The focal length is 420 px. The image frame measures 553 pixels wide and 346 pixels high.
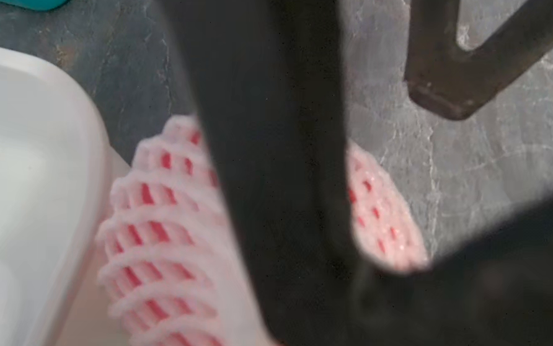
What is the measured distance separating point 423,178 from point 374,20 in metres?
0.08

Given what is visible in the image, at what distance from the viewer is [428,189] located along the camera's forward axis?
0.539ft

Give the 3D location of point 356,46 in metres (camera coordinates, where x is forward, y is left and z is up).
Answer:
(0.196, -0.038, 0.056)

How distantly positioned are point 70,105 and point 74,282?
0.05 meters

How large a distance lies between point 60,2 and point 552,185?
0.25m

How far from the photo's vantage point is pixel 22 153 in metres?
0.20

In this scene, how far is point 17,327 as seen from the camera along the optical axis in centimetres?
17.5

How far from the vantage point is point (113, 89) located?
0.702ft

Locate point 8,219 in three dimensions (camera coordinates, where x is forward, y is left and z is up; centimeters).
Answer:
(19.4, 11.8, -2.0)

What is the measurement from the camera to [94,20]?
0.23 metres

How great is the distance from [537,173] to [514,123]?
2.2 cm

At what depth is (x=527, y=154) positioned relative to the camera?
0.529ft

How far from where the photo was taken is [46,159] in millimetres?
196

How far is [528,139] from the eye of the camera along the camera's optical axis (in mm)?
164

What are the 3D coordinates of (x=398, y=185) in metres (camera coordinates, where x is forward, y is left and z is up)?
(0.167, -0.050, -0.005)

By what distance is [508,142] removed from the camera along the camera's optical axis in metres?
0.17
